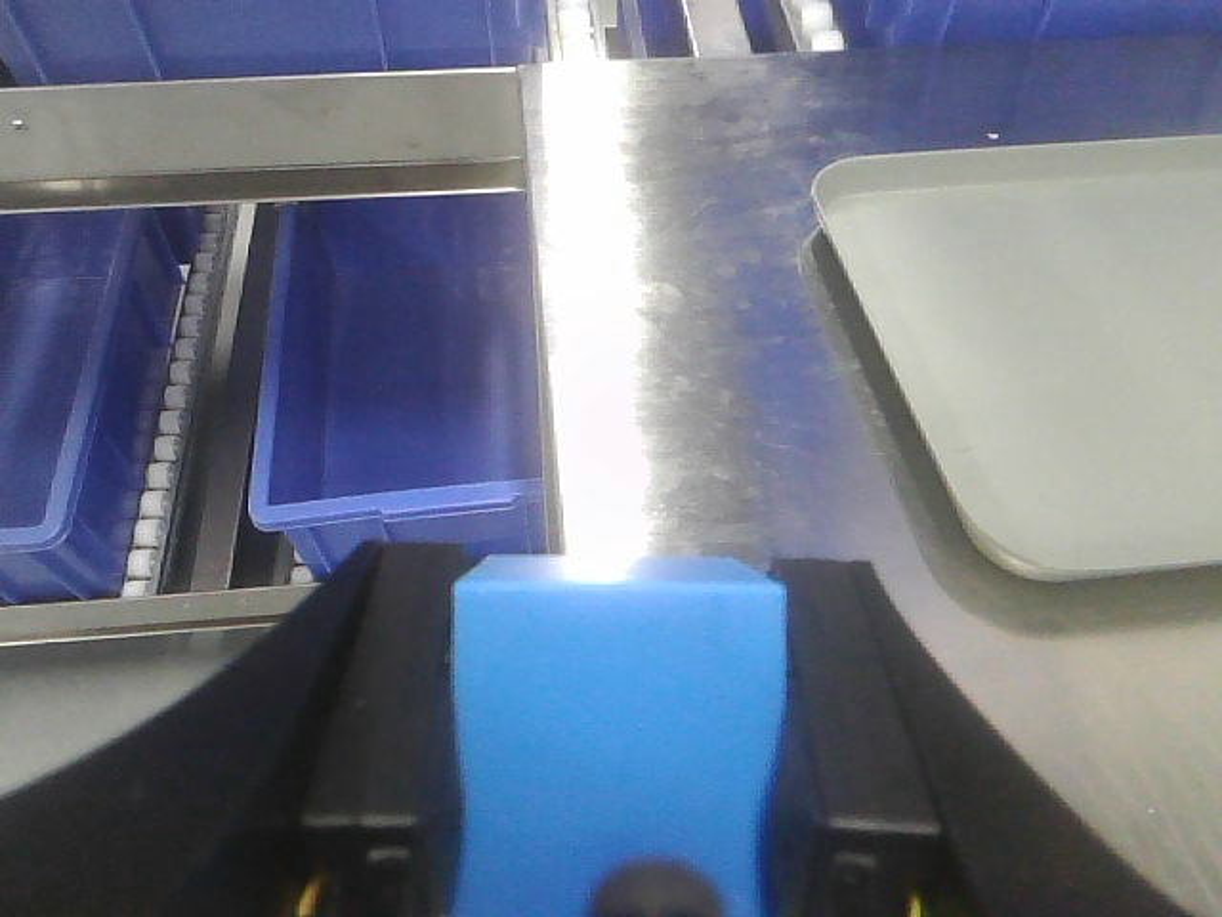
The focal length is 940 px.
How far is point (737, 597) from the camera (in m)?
0.098
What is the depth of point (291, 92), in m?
0.565
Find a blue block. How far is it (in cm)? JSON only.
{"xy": [621, 698], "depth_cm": 9.8}
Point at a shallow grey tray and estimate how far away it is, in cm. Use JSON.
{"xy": [1037, 285], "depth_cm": 41.8}
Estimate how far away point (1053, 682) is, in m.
0.303
